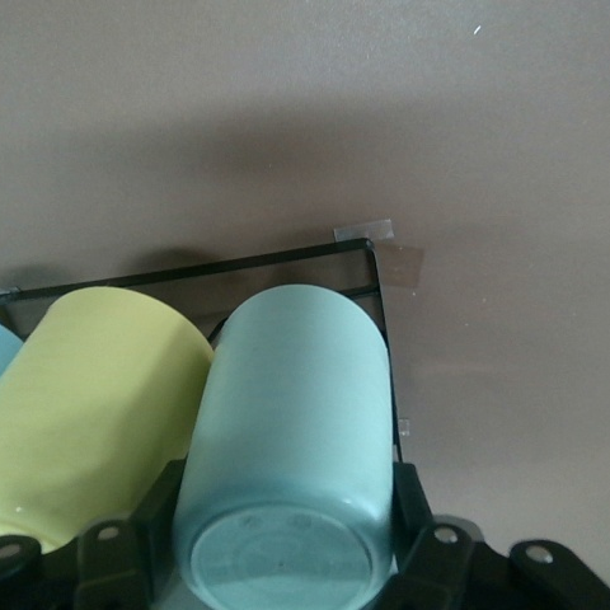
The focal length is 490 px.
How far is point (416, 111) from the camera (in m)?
0.23
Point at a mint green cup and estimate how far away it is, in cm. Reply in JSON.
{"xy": [286, 420], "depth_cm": 12.8}
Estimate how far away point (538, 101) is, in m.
0.23
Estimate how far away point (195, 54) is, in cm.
22.3
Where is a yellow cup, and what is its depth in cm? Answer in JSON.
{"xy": [70, 420], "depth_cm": 14.2}
